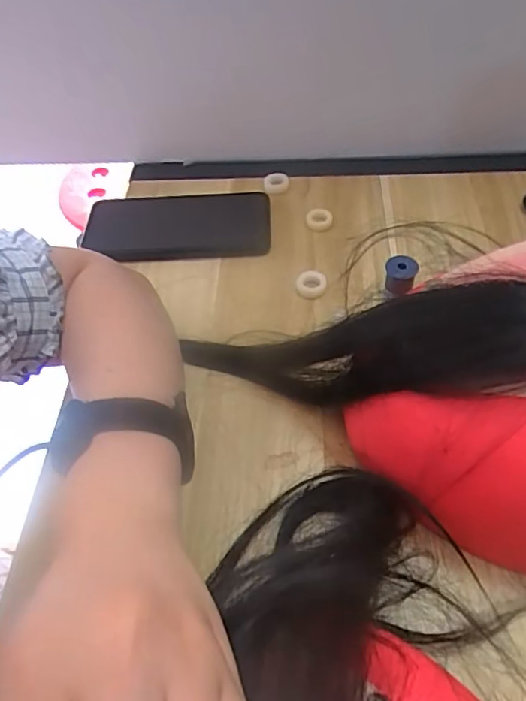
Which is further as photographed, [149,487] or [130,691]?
[149,487]

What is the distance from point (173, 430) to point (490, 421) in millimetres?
146

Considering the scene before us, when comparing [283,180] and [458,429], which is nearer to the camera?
[458,429]

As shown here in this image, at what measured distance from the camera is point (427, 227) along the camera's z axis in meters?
0.458

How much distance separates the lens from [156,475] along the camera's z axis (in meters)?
0.235

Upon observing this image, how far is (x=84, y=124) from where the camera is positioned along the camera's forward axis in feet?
1.620

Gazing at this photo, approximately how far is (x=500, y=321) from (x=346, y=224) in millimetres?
250

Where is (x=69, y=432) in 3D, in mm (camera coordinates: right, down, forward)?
(-89, 38, 248)

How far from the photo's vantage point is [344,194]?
499mm

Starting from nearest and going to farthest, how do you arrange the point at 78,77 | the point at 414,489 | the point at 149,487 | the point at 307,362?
the point at 149,487, the point at 414,489, the point at 307,362, the point at 78,77

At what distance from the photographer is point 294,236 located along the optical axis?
0.473 m

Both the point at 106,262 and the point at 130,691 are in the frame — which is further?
the point at 106,262

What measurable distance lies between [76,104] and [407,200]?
0.303 metres

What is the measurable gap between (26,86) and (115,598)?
0.452 metres

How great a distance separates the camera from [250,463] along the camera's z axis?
34.6 centimetres

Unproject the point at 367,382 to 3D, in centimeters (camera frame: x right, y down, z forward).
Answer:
(5.7, 1.7, 29.3)

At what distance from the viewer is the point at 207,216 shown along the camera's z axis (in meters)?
0.493

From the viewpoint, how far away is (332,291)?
0.425m

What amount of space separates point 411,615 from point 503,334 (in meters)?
0.141

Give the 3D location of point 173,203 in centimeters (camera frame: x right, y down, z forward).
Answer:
(-8.3, -13.6, 50.1)

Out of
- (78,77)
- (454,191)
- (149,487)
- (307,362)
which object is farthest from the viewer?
(454,191)

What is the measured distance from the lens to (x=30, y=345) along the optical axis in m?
0.306
